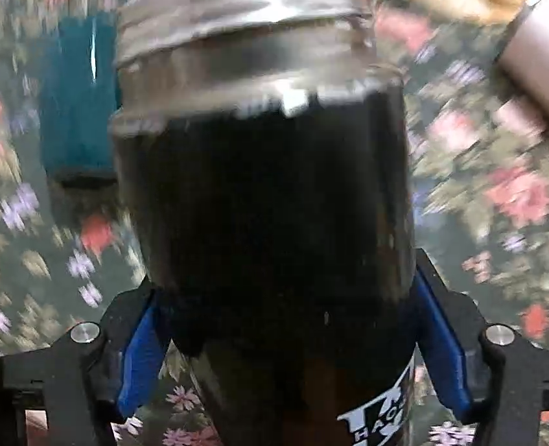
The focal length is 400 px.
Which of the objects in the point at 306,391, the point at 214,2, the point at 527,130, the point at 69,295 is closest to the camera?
the point at 214,2

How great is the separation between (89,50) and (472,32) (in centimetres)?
31.3

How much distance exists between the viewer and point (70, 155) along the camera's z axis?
7.16 inches

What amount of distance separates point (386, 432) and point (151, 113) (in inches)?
3.97

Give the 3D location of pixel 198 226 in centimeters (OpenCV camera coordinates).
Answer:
(-1.4, 0.1, 7.3)

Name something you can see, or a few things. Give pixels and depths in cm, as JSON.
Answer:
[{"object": "black cup", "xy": [268, 190], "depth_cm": 6.8}]

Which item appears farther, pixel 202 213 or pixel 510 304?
pixel 510 304

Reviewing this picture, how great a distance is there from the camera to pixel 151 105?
72mm

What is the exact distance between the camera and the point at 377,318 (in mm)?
83

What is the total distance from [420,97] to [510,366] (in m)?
0.24

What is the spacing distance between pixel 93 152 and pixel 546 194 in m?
0.30

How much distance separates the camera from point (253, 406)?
9.1 cm

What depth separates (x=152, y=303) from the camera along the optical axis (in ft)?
0.32

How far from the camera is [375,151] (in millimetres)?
71

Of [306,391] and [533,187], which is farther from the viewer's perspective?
[533,187]

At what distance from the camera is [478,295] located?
0.22 m

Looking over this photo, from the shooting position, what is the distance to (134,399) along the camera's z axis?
74 mm

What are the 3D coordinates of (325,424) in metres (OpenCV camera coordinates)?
(0.012, 0.051, 0.090)
